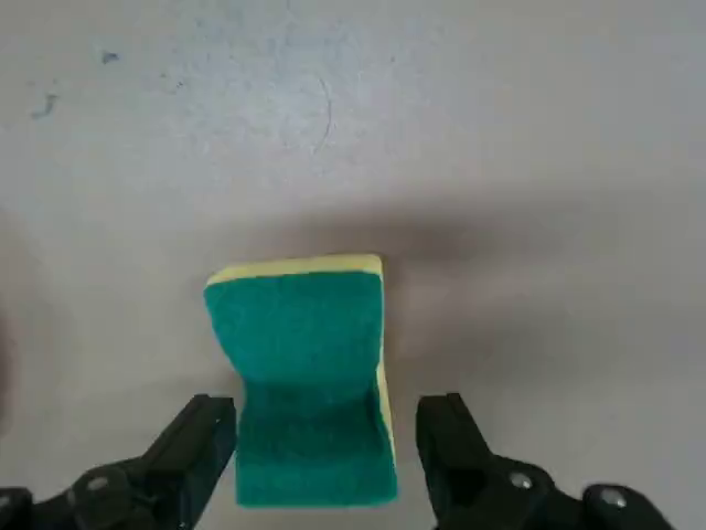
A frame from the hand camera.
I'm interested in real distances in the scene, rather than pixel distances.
The spot at pixel (292,140) and the spot at pixel (591,145): distance?

12 cm

The spot at pixel (609,125) and the spot at pixel (650,423): distance?

14 cm

The spot at pixel (309,120) and the spot at pixel (135,112): distance?

7 cm

please estimate depth for the spot at pixel (135,112)

18 cm

How far is the spot at pixel (292,140) from me, looking through this camera?

18 cm

In this picture, how far from the camera is the spot at pixel (609,125)?

17 cm

what depth is the spot at pixel (591,145) at

17 cm

Find the depth of the spot at pixel (113,222).

19 cm

